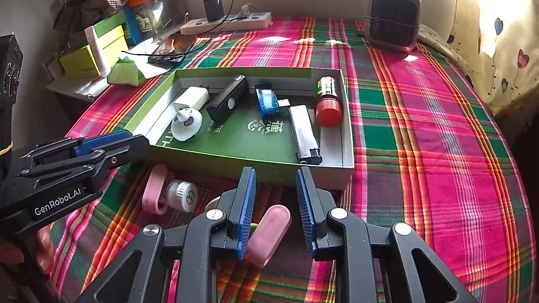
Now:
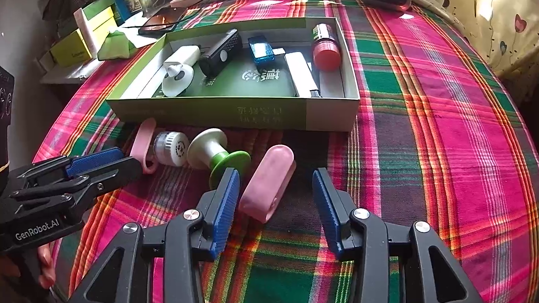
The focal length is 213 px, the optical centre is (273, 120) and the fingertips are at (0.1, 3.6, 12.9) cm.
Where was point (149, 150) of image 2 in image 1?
[161, 195]
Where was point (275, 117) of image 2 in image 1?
[277, 177]
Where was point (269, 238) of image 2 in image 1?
[266, 279]
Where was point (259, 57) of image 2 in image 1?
[265, 109]
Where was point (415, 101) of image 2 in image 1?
[409, 158]
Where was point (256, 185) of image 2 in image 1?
[256, 238]
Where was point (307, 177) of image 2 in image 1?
[300, 232]
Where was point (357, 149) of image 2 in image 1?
[348, 206]
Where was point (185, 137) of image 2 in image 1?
[195, 188]
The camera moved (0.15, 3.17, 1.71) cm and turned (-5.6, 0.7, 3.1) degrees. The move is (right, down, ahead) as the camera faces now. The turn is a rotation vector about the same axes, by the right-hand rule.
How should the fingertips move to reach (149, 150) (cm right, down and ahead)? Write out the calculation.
In image 1: (161, 195)
Lens distortion: too large to triangulate
Estimated depth: about 14.9 cm
Right of the camera: about -10.0 cm
Down from the camera: about 2.4 cm
Offset = (right, down, depth) - fingertips = (-10.0, 2.4, 14.9) - (0.1, 3.6, 12.9) = (-10.1, -1.2, 2.0) cm
Between the fingers? no
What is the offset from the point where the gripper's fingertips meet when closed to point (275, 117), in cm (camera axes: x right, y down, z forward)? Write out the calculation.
In image 1: (277, 177)
Lens distortion: small
Without the rotation = (277, 177) rotated by (5.6, -0.7, -3.1) degrees = (277, 155)
Disparity in y = 155 - 117 = 38 px
Pixels from centre = 155 - 120 = 35 px
Depth = (focal length * move down - pixels from centre * move ahead) / disparity = (213 * 3.17 - 35 * 1.71) / 38 = (675.21 - 59.85) / 38 = 615.36 / 38 = 16.2 cm
Right of the camera = (x - centre x) * depth / focal length = (275 - 273) * 16.2 / 213 = 0.2 cm
Down from the camera = (y - centre y) * depth / focal length = (117 - 120) * 16.2 / 213 = -0.2 cm
Offset = (right, down, depth) - fingertips = (0.2, -0.2, 16.2) - (0.1, 3.6, 12.9) = (0.1, -3.8, 3.3) cm
Between the fingers? no
